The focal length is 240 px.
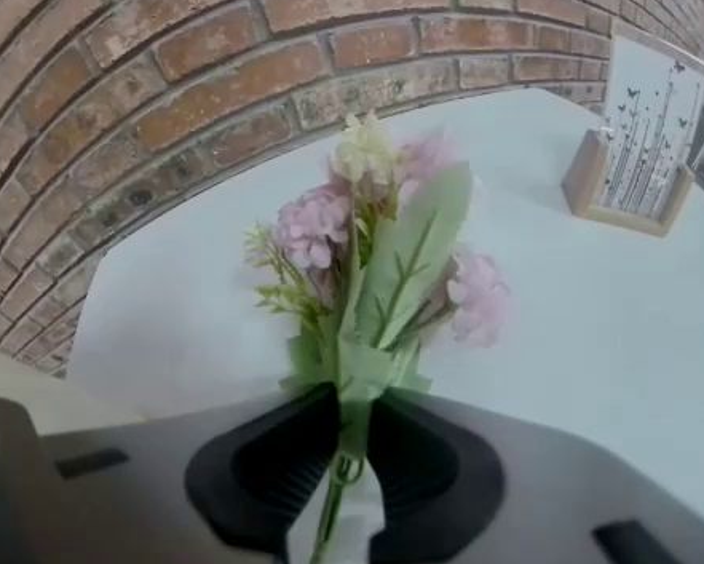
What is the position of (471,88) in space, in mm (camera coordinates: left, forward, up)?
(-183, 283, 295)

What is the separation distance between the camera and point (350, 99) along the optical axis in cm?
25.8

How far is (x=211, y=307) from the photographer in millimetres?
175

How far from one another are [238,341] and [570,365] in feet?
0.674

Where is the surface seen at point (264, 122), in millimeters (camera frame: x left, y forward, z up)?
(106, 246, 190)

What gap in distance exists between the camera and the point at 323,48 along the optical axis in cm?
20.1

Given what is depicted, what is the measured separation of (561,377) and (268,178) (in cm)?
31.2

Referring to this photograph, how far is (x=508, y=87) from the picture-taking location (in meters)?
0.290

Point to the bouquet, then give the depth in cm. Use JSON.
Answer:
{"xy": [385, 262], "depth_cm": 10.2}

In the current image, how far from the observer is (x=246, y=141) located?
10.09 inches

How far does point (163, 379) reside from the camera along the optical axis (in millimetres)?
149

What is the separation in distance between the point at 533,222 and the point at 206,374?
0.857ft

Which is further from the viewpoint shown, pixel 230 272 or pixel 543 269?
pixel 230 272

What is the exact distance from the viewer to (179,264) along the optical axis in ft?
0.707

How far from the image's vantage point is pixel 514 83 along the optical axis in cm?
28.7

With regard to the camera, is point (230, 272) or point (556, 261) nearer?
point (556, 261)

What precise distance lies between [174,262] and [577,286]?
13.58 inches

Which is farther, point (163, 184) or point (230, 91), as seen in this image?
point (163, 184)
